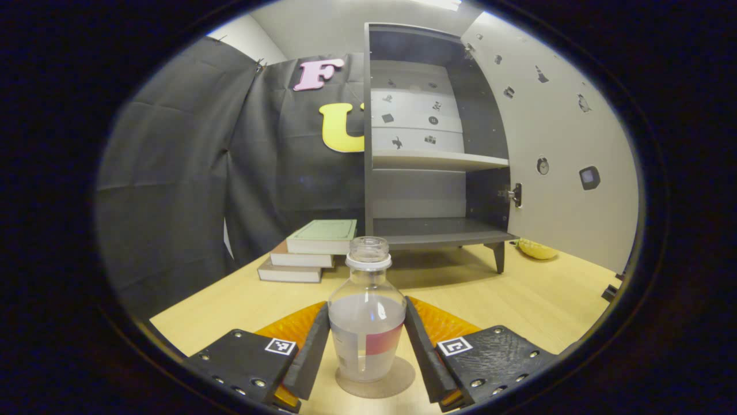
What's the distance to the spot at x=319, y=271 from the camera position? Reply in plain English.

0.430 m or so.

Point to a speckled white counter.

I can't see the speckled white counter here.

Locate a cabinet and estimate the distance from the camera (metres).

x=426, y=143, 0.628 m

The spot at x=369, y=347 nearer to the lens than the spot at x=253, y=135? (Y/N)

Y.

